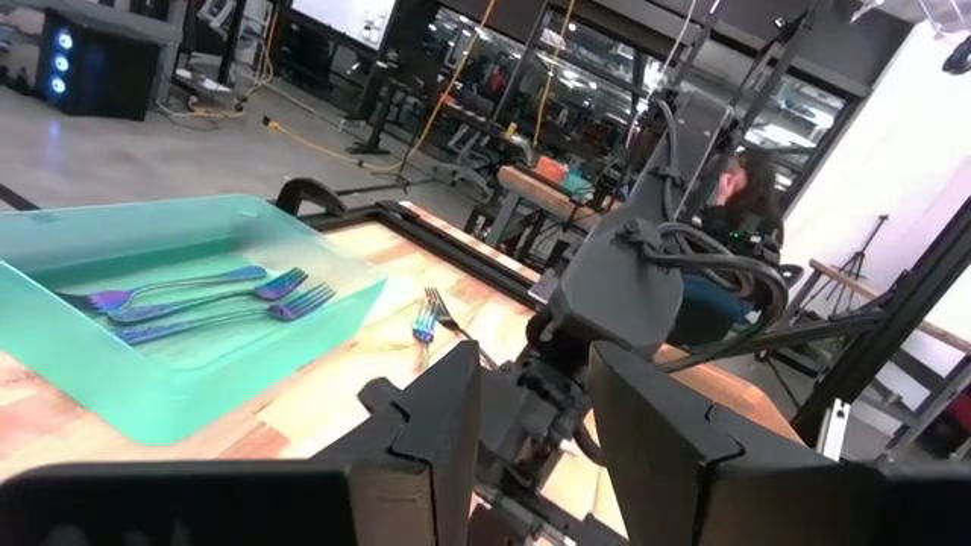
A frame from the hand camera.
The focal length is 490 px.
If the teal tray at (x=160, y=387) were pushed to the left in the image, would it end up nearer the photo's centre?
no
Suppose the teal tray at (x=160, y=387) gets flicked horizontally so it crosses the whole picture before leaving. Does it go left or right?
right
